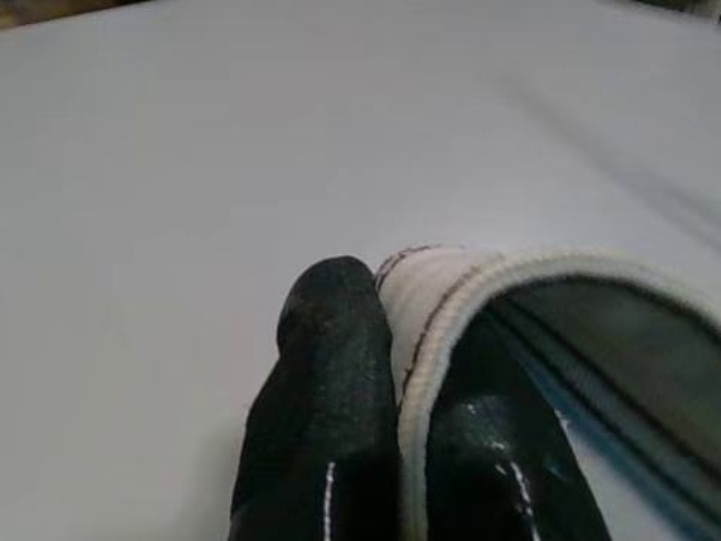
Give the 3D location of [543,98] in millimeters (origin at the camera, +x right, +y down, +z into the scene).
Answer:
(131, -124, 444)

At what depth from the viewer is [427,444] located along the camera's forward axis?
6.1 cm

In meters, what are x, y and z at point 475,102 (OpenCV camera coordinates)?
(0.082, -0.120, 0.439)

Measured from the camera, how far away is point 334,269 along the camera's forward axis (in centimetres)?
8.4

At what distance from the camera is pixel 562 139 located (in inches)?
15.57

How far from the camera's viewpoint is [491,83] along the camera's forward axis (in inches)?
18.46

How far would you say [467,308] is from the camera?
2.60 inches

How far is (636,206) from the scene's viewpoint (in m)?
0.334

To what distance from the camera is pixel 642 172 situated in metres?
0.362

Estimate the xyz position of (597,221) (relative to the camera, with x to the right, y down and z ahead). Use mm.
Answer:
(122, -25, 324)

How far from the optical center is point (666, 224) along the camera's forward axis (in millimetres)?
322

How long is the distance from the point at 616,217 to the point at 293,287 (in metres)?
0.283

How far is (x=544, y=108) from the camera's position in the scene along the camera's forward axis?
430 millimetres

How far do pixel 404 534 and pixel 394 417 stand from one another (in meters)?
0.011
